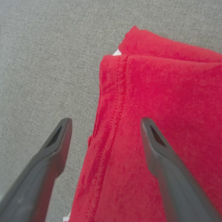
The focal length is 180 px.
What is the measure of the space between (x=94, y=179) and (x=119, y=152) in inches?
1.07

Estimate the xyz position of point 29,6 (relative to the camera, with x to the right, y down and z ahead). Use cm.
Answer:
(-10.4, -13.3, 21.9)

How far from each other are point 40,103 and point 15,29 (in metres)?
0.112

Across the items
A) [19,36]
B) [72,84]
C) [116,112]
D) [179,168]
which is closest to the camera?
[179,168]

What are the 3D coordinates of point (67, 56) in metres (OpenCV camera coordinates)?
(-0.043, -0.055, 0.177)

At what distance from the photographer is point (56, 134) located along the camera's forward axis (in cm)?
8.8

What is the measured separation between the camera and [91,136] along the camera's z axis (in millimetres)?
151

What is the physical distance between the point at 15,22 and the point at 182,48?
20.7cm

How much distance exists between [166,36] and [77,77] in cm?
8.7

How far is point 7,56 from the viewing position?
211 millimetres

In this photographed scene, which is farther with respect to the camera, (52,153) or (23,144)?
(23,144)

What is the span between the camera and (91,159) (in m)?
0.138

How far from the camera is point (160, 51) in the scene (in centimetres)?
13.2

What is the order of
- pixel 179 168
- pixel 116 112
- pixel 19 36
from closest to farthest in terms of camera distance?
1. pixel 179 168
2. pixel 116 112
3. pixel 19 36

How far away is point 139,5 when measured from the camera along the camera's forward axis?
162 millimetres

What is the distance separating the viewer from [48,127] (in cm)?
17.2

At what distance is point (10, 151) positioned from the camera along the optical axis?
188 mm

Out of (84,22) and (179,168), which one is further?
(84,22)

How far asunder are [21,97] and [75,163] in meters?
0.095

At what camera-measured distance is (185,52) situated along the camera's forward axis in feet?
0.418

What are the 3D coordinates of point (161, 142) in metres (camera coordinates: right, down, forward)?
(0.025, 0.016, 0.091)

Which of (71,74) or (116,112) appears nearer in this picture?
(116,112)

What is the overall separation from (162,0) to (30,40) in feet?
0.485
